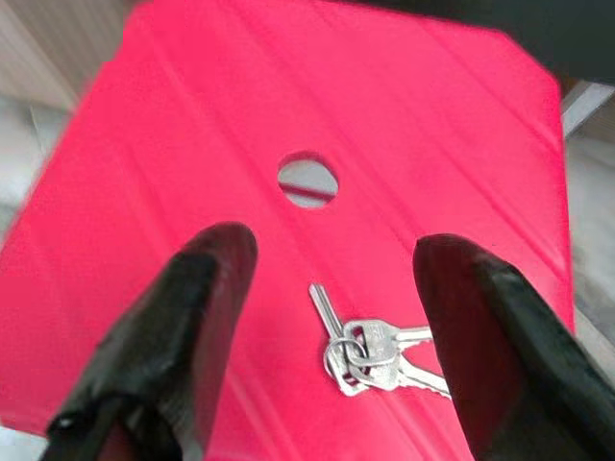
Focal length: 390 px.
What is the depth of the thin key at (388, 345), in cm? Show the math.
True size ≈ 1.5 cm
Opposite edges: (386, 322), (390, 362)
Size in the image = √((390 - 386)² + (362 - 322)²) = 40 px
Distance = focal length · true size / size in the image = 390 · 1.5 / 40 = 14.6 cm
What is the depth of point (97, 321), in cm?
15.7
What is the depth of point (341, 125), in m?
0.200
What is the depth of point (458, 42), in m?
0.228
